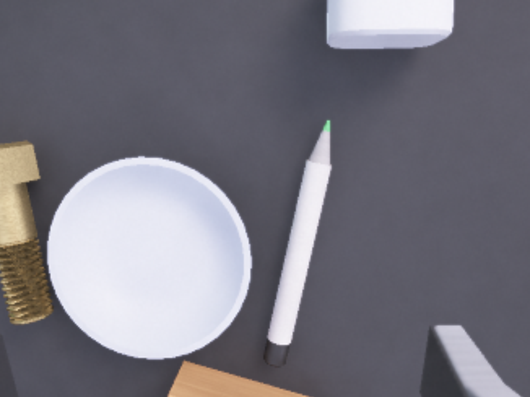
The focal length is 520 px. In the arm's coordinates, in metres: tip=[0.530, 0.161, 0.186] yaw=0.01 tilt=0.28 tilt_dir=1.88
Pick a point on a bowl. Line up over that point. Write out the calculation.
Bowl: at (148, 257)
Spot straight below the gripper: (249, 261)
Error right in the picture ≈ -0.049 m
Error up in the picture ≈ -0.004 m
Picture right, in the arm's axes = (cos(yaw), sin(yaw)) = (cos(0.01), sin(0.01)) = (1.000, 0.010)
Picture up, in the arm's axes = (-sin(yaw), cos(yaw)) = (-0.010, 1.000)
Move = error right · picture right + error up · picture up = -0.049 · (1.000, 0.010) + (-0.004) · (-0.010, 1.000) = (-0.049, -0.004) m
Goal = tip + move = (0.530, 0.161) + (-0.049, -0.004) = (0.481, 0.157) m
Length of the move = √((-0.049)² + (-0.004)²) = 0.049 m
Lined up before the move (within 0.02 m)? 0.049 ≥ 0.02, so no
